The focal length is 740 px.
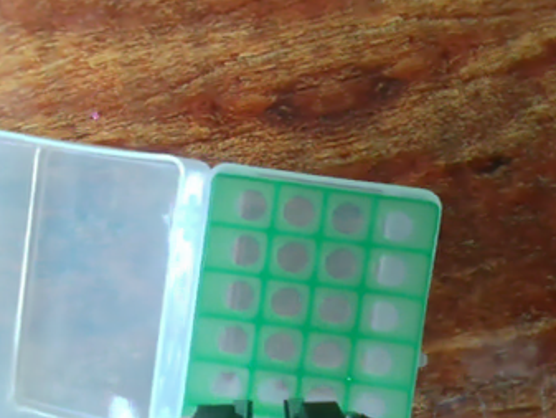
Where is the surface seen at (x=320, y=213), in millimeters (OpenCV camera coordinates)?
(18, 2, 310)

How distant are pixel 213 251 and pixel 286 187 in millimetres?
41

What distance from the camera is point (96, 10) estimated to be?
0.42 metres

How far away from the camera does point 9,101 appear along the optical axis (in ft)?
1.39

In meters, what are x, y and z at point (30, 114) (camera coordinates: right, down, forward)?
(-0.140, -0.053, 0.424)

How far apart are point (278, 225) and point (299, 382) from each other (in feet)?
0.22

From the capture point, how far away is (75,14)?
0.42 meters

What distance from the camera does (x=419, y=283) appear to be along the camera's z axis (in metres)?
0.31

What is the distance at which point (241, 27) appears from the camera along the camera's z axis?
1.349 ft

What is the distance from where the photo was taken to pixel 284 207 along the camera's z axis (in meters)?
0.31

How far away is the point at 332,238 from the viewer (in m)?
0.31

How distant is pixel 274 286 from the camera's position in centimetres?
31.2

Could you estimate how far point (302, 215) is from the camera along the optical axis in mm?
311

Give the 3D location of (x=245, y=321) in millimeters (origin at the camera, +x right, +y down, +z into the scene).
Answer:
(-14, 47, 313)
